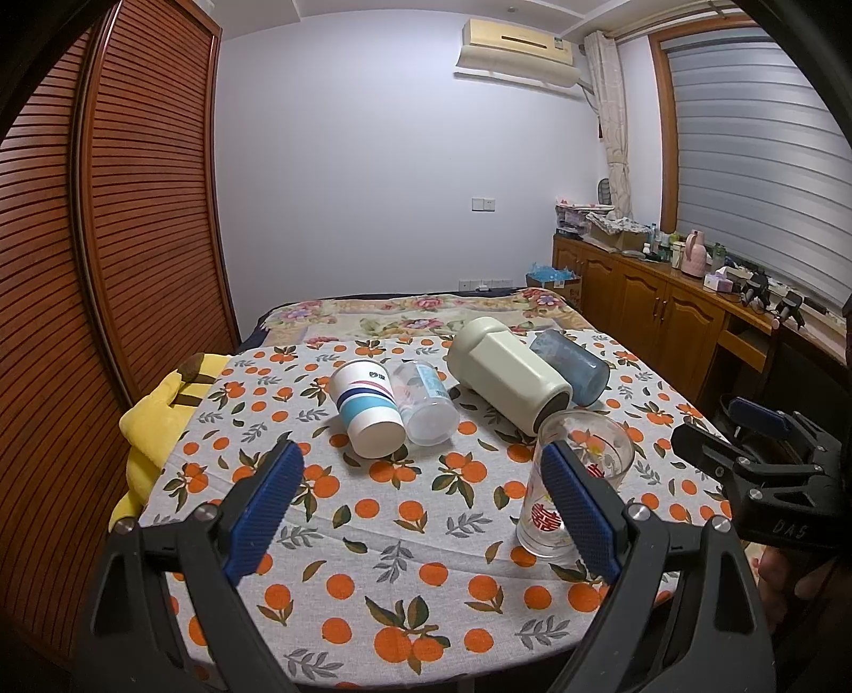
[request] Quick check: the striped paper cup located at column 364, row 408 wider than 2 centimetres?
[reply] yes
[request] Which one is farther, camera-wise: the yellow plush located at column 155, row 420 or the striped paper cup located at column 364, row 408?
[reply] yellow plush
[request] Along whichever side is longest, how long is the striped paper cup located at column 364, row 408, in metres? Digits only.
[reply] 0.10
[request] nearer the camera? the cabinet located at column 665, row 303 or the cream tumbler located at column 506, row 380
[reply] cream tumbler
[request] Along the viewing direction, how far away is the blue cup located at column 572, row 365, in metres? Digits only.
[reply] 0.36
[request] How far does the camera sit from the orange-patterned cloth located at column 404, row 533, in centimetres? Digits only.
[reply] 23
